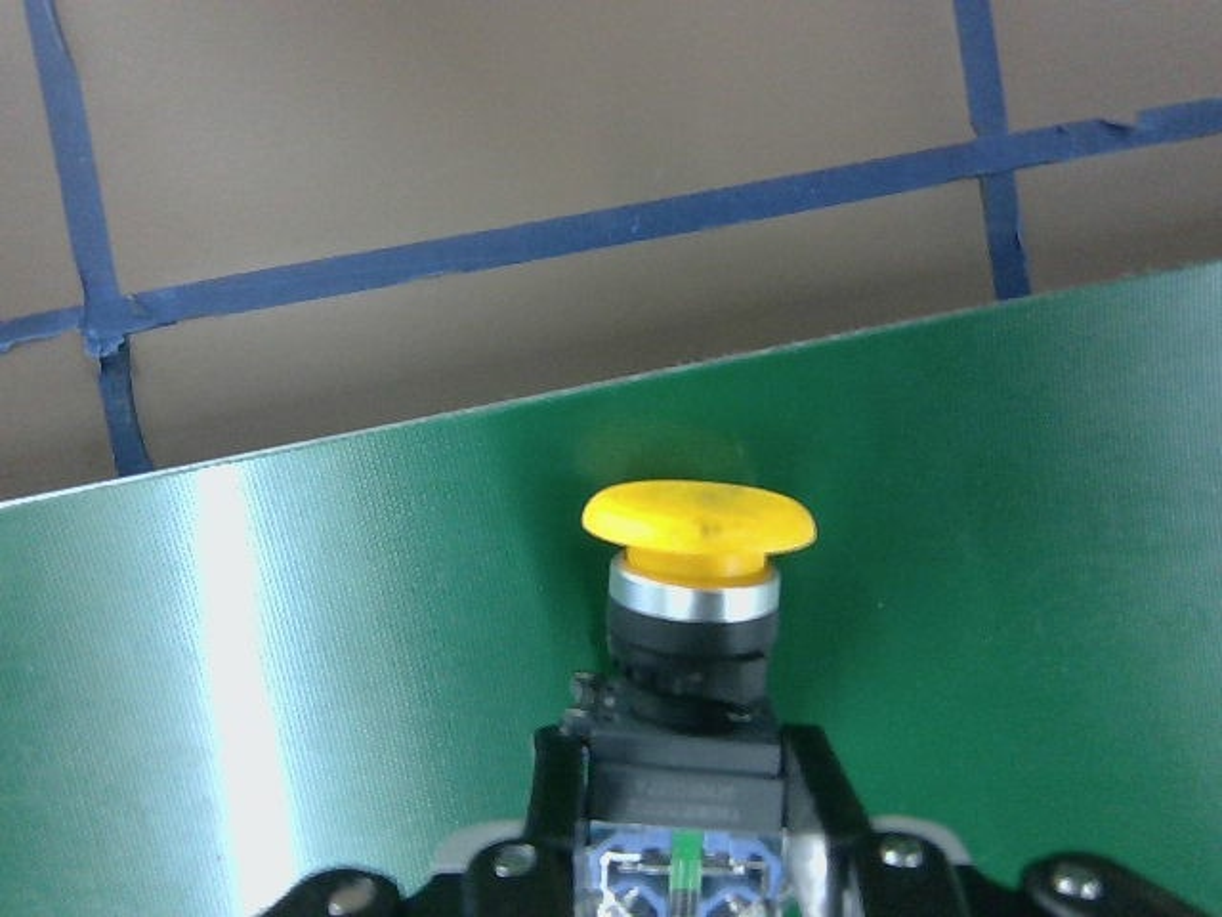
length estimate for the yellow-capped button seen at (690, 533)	4 cm.
